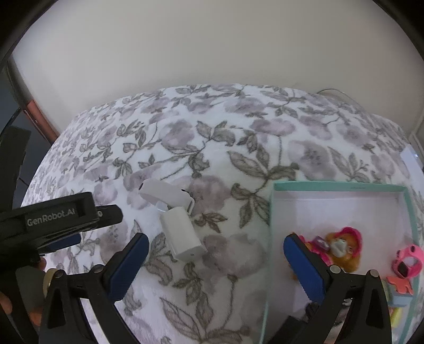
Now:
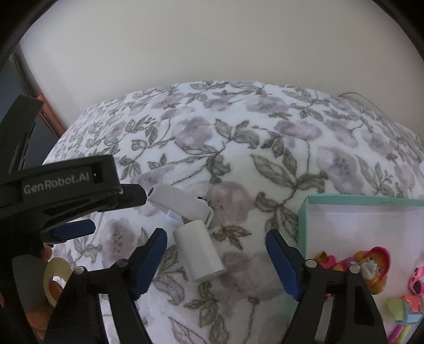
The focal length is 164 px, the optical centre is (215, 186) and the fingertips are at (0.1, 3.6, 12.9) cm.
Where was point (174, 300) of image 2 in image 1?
[164, 280]
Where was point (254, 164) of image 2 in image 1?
[230, 160]
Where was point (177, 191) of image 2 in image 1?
[163, 186]
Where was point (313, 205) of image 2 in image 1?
[279, 191]
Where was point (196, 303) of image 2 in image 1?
[182, 282]
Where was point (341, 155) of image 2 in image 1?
[312, 148]
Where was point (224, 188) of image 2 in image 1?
[203, 181]
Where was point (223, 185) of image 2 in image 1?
[203, 178]
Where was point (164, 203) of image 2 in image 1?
[153, 195]
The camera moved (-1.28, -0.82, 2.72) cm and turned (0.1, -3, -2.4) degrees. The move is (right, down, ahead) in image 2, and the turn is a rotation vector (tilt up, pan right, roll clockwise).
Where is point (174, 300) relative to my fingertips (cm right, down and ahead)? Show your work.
In image 1: (164, 280)
Lens distortion: too large to triangulate
Estimated depth ≈ 12.3 cm
Right of the camera ≈ -3.8 cm
Down from the camera ≈ 10.7 cm
Offset = (right, down, depth) - fingertips = (-3.8, 10.7, 12.3) - (0.1, 3.6, 12.9) = (-3.9, 7.1, -0.6) cm
Between the fingers? no
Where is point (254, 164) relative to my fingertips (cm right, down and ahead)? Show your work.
In image 1: (230, 160)
Lens distortion: too large to triangulate
Estimated depth ≈ 18.2 cm
Right of the camera ≈ 4.5 cm
Down from the camera ≈ -2.5 cm
Offset = (right, down, depth) - fingertips = (4.5, -2.5, 18.2) - (0.1, 3.6, 12.9) = (4.4, -6.1, 5.3) cm
Between the fingers? no
